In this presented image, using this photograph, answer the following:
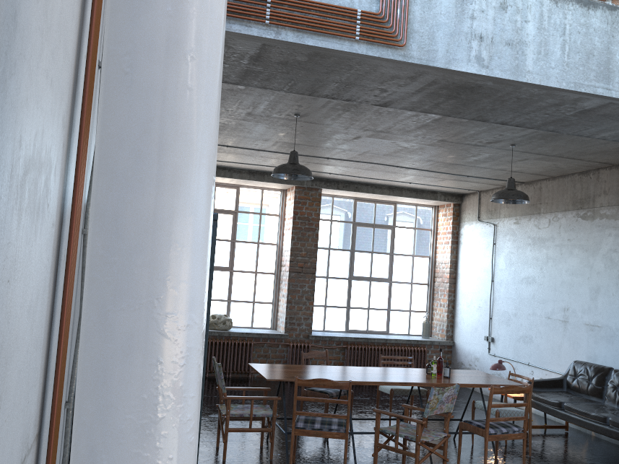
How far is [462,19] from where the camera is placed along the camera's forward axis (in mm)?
4216

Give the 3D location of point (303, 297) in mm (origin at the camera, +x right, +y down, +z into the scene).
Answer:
(-111, 1277, 12465)

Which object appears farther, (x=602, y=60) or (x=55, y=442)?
(x=602, y=60)

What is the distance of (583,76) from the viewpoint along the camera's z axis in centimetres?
446

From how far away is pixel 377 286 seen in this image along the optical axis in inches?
541

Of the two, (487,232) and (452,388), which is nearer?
(452,388)

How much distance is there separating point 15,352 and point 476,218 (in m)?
12.2

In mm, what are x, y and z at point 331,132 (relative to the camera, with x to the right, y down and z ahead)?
(286, -1315, 8432)

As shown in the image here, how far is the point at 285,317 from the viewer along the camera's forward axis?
12352mm

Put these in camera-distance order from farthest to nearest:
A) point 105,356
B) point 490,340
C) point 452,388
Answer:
point 490,340
point 452,388
point 105,356

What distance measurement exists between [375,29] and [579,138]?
474 centimetres

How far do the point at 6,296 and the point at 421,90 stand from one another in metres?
4.03

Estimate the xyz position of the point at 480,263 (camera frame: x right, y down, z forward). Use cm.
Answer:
(334, 62, 1250)

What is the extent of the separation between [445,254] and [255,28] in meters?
10.4

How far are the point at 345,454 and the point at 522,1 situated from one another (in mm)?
4448

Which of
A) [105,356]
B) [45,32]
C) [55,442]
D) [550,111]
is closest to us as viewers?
[105,356]

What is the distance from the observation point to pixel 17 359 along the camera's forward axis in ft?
4.07

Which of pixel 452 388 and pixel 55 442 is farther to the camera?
pixel 452 388

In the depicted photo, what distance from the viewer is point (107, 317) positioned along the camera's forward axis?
0.73 meters

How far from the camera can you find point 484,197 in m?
12.6

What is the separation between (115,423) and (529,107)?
4783 millimetres

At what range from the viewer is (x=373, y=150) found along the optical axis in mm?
9431

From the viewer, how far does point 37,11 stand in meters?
1.09
